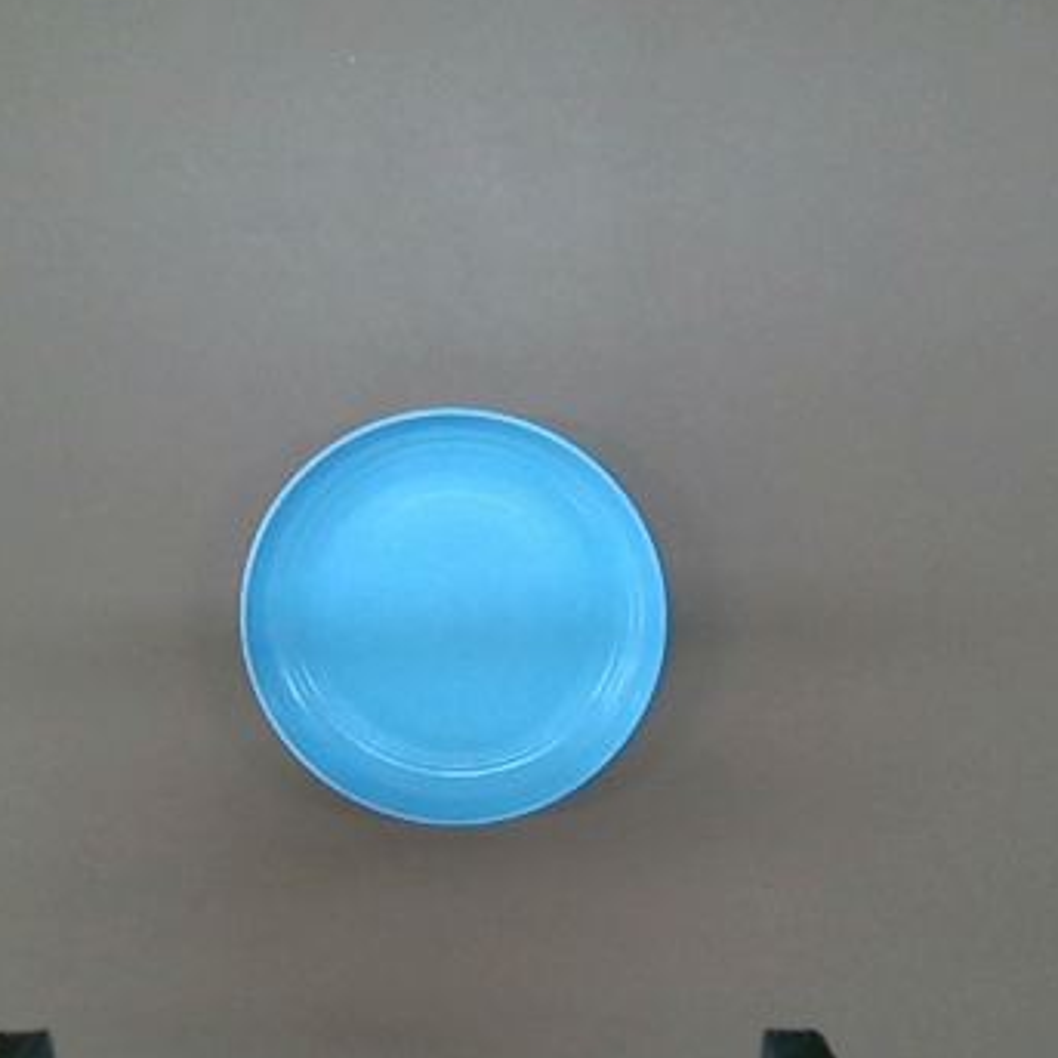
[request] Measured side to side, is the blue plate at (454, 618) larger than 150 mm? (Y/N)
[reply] Y
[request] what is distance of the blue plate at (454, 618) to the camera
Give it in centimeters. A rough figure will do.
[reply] 57 cm
